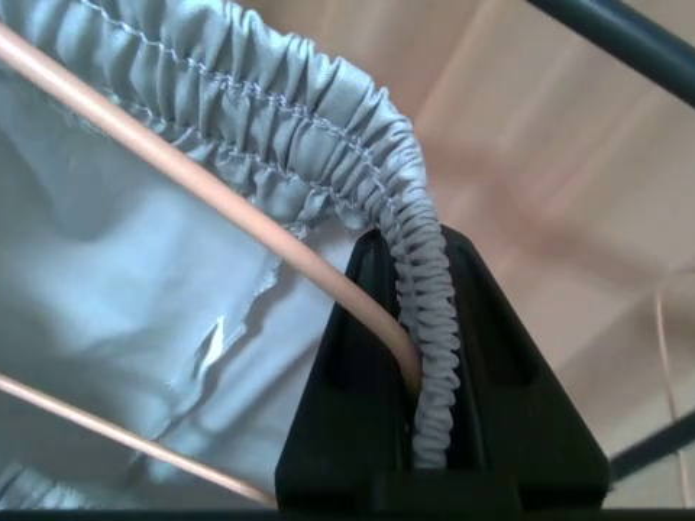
> What is the distance between the camera and the surface at column 543, row 135, in cm? Digits only.
53.4
> Measured from the camera, is the surface at column 565, row 109 farther than the surface at column 598, row 330?
no
> The surface at column 598, row 198 is how far from the camera, in cm? Digits only.
56.2
